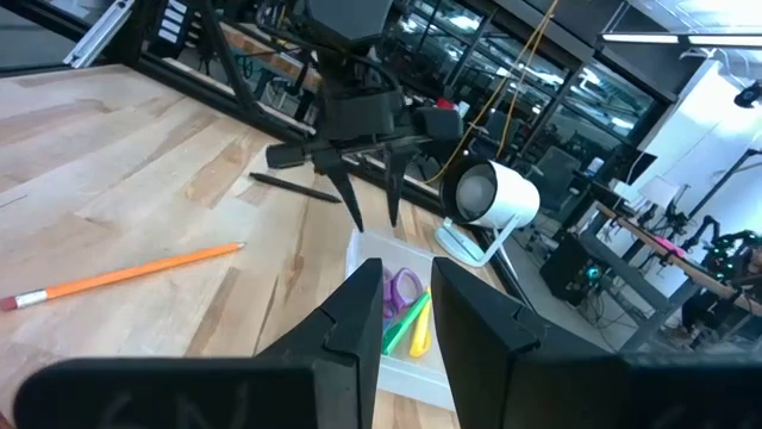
Query: Tell me how much farther the gripper must advance to line up with the box near (411, 377).
Result: That'd be 0.14 m.
Query: How far forward, along the gripper's axis, is the orange pencil near (36, 297) from the tips of the jaws?
Result: Close to 0.11 m.
Query: can u tell if the orange pencil near (36, 297) is left or right of gripper
Result: My answer: left.
Query: Teleop check: in the wrist view, should I jog up or down to line up with the box near (411, 377), and how far?
Result: 0.17 m down.
Query: How much do I need to move up or down, in my own frame, to center the gripper on the orange pencil near (36, 297)?
Result: Looks like 0.08 m down.
